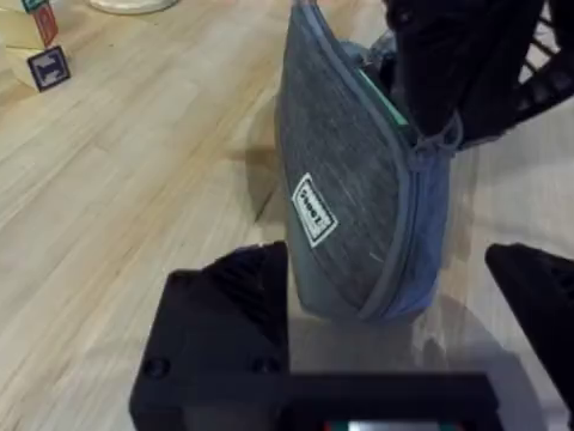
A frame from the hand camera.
**Question:** What distance separates the bag at <359, 204> from the surface at <486, 344>?
1) 3 centimetres
2) 7 centimetres
3) 11 centimetres
4) 5 centimetres
**Answer:** 3

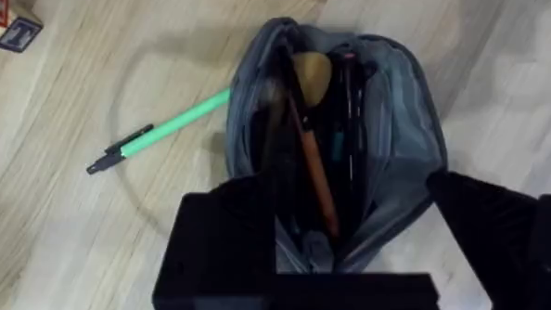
**Question:** What distance separates the green pen at <162, 132> from the surface at <41, 66>?
1) 97 centimetres
2) 47 centimetres
3) 11 centimetres
4) 23 centimetres
**Answer:** 3

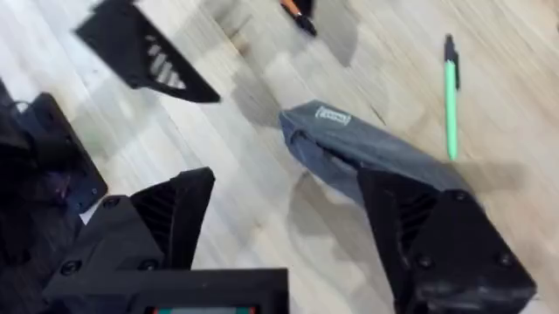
**Question:** What distance separates the green pen at <451, 87> from the surface at <249, 201>?
1) 130 centimetres
2) 28 centimetres
3) 61 centimetres
**Answer:** 2

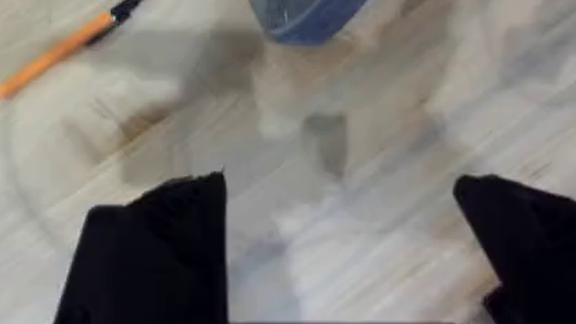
**Question:** What distance separates the orange pen at <60, 51> from the surface at <383, 159>?
1) 6 centimetres
2) 14 centimetres
3) 30 centimetres
4) 3 centimetres
**Answer:** 3

